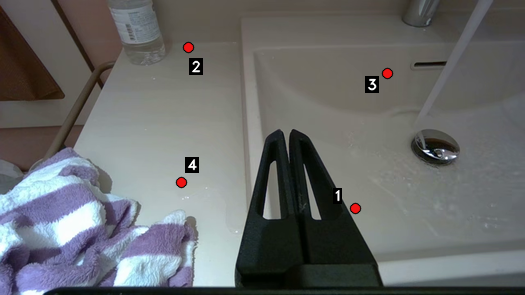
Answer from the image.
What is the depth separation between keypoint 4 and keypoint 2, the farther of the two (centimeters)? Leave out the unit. 19.0
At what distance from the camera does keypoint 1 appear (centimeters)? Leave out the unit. 34.6
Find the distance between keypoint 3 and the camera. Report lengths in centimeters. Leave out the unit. 43.7
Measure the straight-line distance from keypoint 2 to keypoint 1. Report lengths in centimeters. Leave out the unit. 39.8
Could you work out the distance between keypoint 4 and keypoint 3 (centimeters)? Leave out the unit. 36.6
